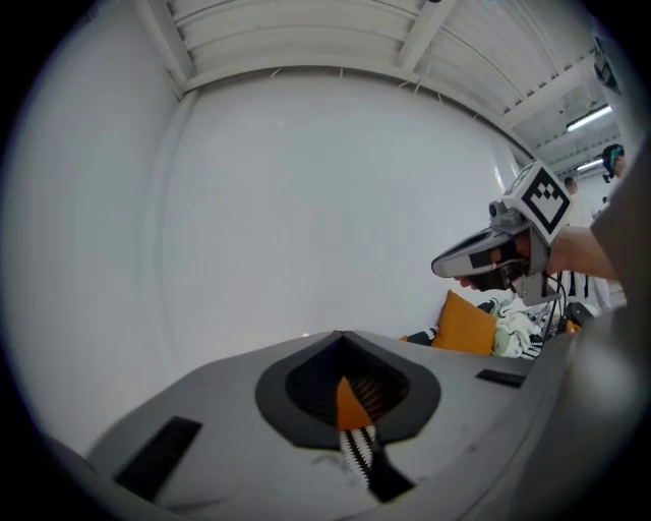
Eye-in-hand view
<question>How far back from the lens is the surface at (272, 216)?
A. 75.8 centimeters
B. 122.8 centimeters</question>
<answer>A.</answer>
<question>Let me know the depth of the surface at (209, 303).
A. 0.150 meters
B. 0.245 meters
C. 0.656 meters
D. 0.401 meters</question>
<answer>C.</answer>
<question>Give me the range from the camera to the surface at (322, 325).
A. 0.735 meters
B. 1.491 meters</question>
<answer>A.</answer>
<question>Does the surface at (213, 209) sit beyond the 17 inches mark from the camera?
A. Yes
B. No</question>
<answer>A.</answer>
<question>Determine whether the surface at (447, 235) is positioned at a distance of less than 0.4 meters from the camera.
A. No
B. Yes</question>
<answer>A.</answer>
